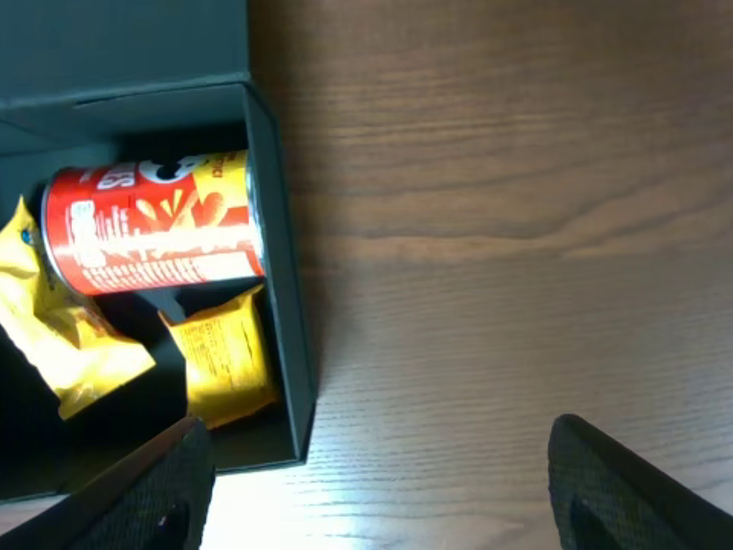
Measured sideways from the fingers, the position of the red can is 10.6 centimeters left.
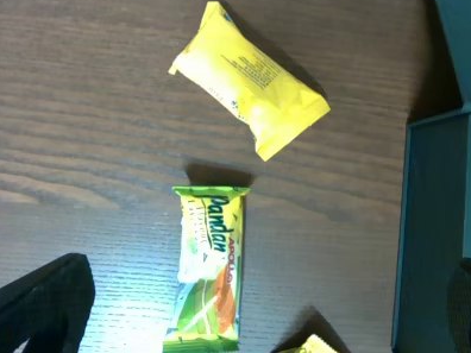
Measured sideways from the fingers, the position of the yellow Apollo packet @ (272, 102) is 0.4 centimeters right.
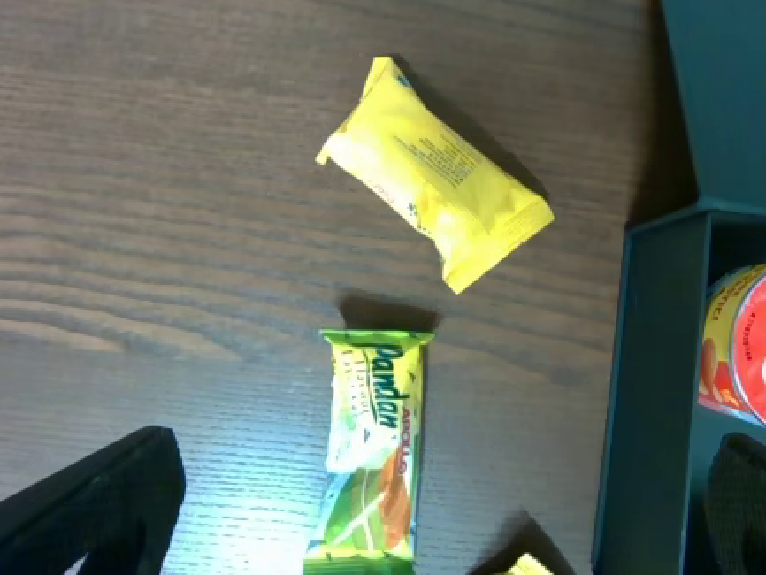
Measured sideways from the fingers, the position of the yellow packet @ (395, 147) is 2.2 centimeters left.
